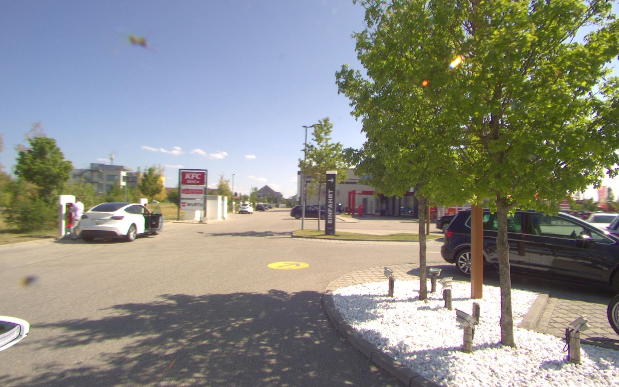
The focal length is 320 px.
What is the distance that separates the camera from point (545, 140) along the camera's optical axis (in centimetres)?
271

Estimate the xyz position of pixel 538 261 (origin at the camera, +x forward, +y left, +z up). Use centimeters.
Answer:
(628, -456, -129)

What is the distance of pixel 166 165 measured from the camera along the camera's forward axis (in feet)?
236

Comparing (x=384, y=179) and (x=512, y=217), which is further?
(x=384, y=179)

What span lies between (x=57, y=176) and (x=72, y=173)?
1.04 meters

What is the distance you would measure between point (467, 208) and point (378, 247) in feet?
30.7

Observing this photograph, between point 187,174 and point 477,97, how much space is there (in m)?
27.7

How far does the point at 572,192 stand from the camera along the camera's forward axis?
259cm

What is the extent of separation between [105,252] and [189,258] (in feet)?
11.1

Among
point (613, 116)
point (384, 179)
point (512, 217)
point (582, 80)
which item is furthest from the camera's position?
point (384, 179)

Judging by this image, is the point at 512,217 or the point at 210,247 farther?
the point at 210,247

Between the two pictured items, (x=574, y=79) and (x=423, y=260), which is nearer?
(x=574, y=79)

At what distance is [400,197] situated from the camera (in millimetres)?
4831

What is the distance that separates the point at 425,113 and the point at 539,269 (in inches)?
204

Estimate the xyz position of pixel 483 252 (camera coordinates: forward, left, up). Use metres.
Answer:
(5.06, -2.78, -0.91)

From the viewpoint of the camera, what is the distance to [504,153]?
8.81ft

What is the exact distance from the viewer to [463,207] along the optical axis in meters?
3.04

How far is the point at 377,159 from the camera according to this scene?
5059 millimetres

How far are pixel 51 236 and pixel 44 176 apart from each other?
33.0 feet

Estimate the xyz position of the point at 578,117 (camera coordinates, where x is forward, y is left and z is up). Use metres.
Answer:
(2.45, -2.07, 0.56)

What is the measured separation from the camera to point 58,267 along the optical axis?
25.3 feet

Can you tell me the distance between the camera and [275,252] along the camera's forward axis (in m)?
10.4

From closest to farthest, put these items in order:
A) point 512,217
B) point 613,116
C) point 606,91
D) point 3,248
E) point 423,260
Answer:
1. point 613,116
2. point 606,91
3. point 512,217
4. point 423,260
5. point 3,248
